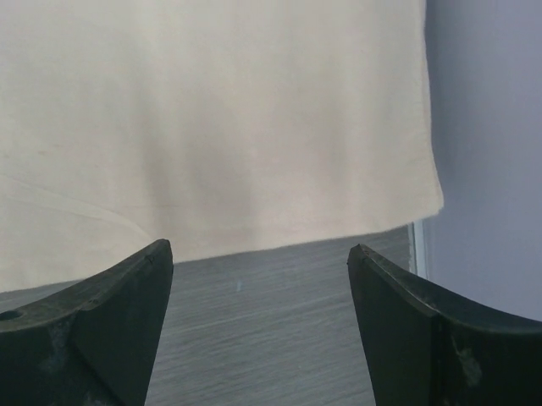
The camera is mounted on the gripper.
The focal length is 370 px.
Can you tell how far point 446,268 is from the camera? That's 29.0 centimeters.
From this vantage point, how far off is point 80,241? Roughly 23.7 centimeters from the viewpoint.
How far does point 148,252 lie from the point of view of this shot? The depth is 12.7 centimeters.
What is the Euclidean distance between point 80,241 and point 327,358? ~20.5 centimeters
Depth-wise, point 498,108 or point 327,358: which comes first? Point 498,108 is in front.
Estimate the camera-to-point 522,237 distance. Roughly 22.9 centimeters.
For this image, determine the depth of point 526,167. I'd say 21.9 centimeters.
